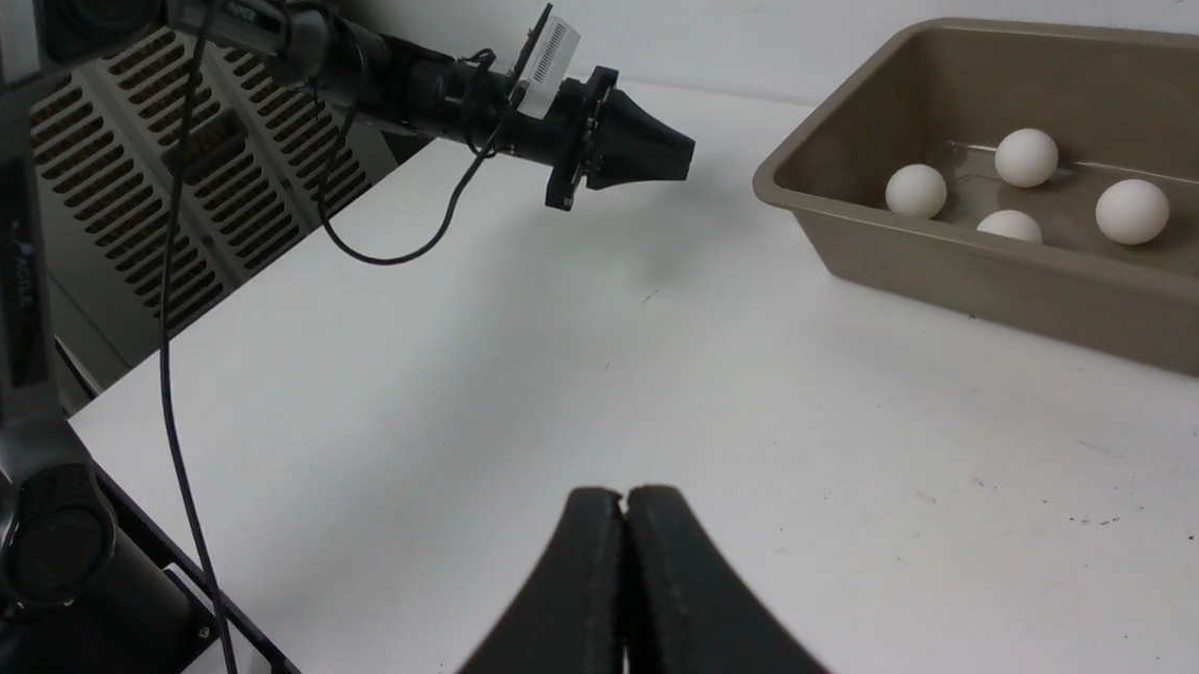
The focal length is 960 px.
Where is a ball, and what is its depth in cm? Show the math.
Pixel: (1028, 150)
Endpoints: (1026, 129), (1026, 187)
Span in pixels = 187 - 129 = 58 px
True span ≈ 3.9 cm
Depth = focal length × true span / span in pixels = 960 × 3.9 / 58 = 64.6 cm
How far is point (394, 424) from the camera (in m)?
0.70
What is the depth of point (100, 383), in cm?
101.7
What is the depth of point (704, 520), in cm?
55.5
